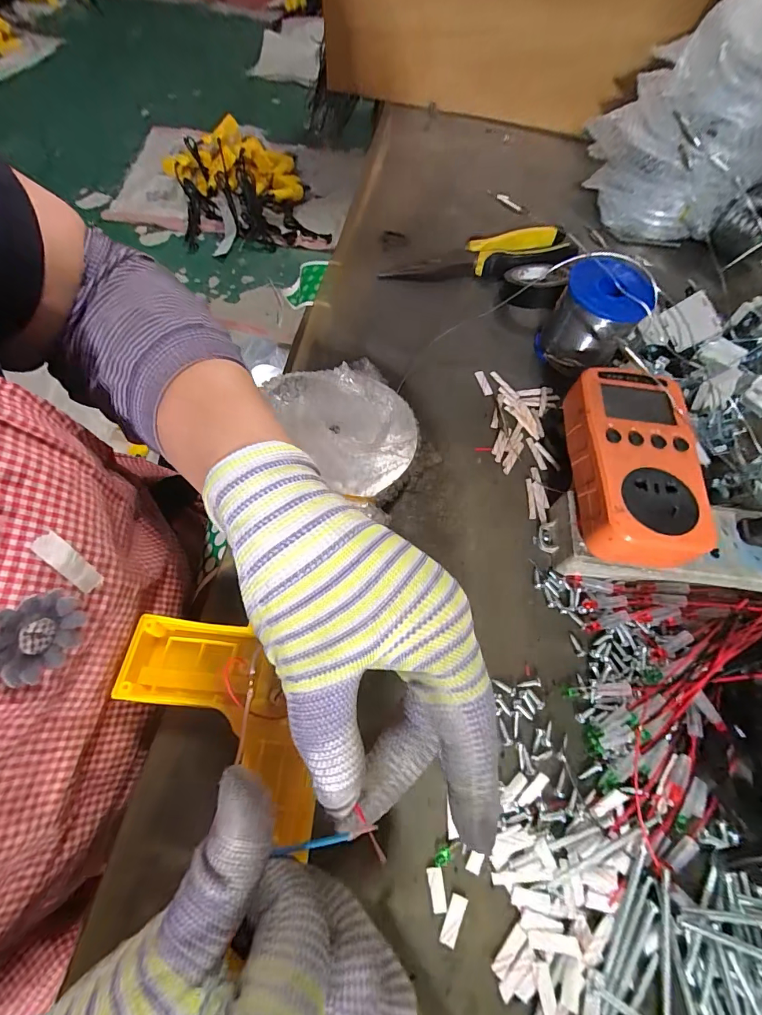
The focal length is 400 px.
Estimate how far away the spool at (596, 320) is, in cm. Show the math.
Edges: (622, 256), (569, 374)
Real span ≈ 10.3 cm
Apparent span = sqrt((622 - 569)^2 + (374 - 256)^2) = 129 px
Depth = focal length * real span / apparent span = 400 * 10.3 / 129 = 31.9 cm
